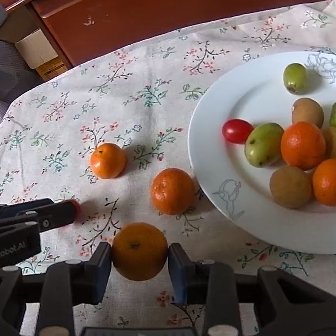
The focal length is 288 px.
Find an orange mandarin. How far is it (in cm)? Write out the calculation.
Pixel: (139, 251)
Endpoints: (139, 222), (139, 281)
Size in the image = 281 - 222 = 59 px
Physical size: about 2.9 cm
Distance = focal length * physical size / size in the image = 288 * 2.9 / 59 = 14.2 cm
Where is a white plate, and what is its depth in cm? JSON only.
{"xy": [223, 169], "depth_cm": 20.5}
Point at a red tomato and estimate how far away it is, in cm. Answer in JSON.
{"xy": [236, 131], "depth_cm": 21.1}
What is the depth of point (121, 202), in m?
0.24
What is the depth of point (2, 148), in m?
0.38
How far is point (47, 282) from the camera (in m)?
0.08
